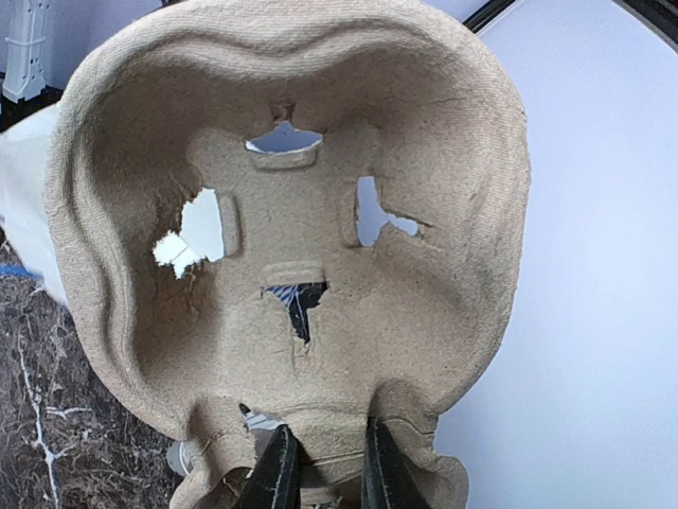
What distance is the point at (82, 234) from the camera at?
2.5 in
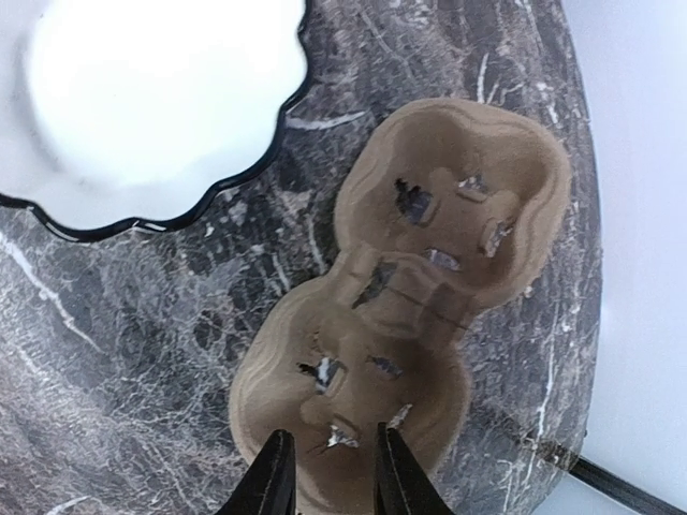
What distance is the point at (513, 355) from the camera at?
11.5 in
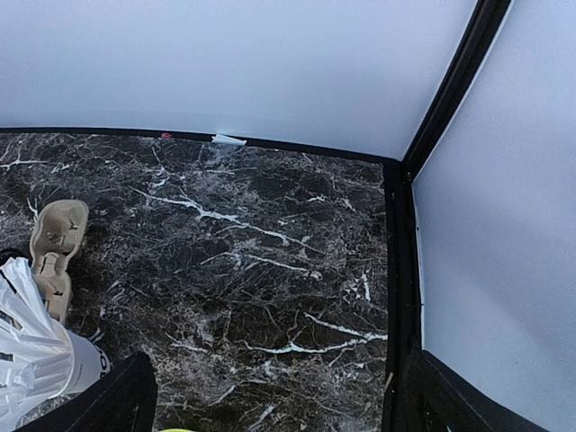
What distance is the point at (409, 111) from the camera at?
17.9 in
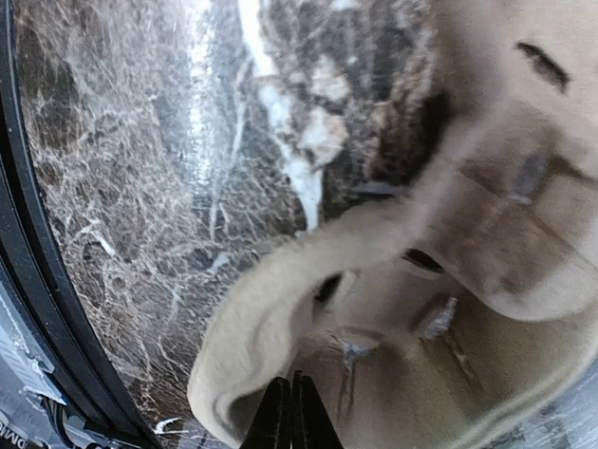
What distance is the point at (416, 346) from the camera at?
4.2 in
